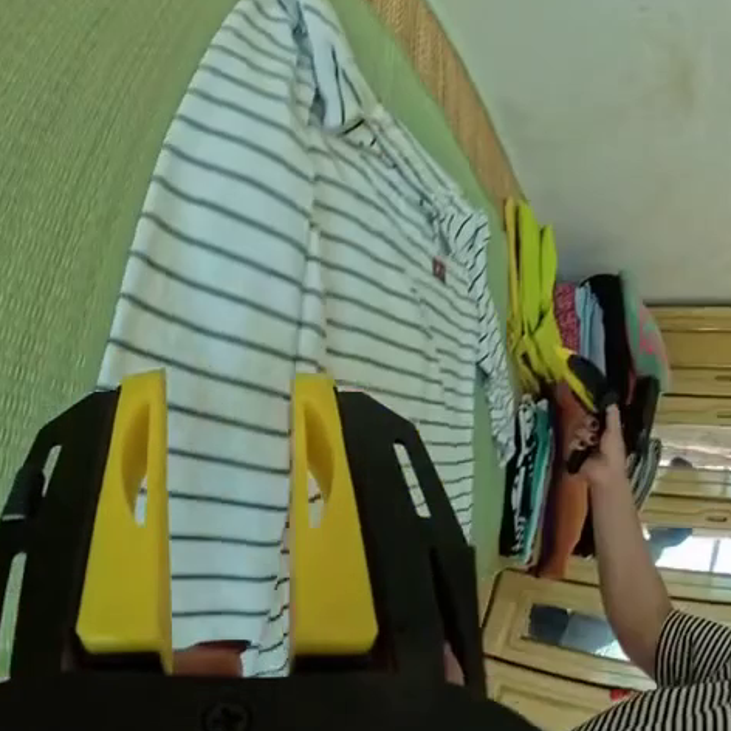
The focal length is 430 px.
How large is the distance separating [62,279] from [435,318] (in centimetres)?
49.0

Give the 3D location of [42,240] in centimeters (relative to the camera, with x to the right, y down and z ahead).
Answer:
(-14.6, -6.3, 16.2)

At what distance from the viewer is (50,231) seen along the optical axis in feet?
0.540

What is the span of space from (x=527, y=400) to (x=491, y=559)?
41.6cm

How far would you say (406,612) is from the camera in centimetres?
6.8

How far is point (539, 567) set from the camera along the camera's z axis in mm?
996

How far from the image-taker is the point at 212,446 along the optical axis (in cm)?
24.9

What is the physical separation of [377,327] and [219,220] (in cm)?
22.2

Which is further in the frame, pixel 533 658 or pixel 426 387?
pixel 533 658

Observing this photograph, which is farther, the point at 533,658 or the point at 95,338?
the point at 533,658

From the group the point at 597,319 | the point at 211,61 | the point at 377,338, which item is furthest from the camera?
the point at 597,319

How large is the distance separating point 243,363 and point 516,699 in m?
2.058

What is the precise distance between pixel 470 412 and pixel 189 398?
1.855ft

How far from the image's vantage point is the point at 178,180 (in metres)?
0.229

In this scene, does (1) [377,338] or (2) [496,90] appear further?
(2) [496,90]

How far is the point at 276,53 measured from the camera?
12.15 inches

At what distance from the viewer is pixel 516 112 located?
3.131 feet

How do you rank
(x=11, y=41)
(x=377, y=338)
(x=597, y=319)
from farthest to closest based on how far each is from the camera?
1. (x=597, y=319)
2. (x=377, y=338)
3. (x=11, y=41)

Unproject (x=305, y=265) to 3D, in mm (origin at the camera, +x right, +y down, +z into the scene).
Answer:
(-42, -74, 320)

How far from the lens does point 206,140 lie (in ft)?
0.804

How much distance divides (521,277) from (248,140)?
874 millimetres

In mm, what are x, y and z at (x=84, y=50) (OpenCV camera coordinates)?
(-138, -181, 170)

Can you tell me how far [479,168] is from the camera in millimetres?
873
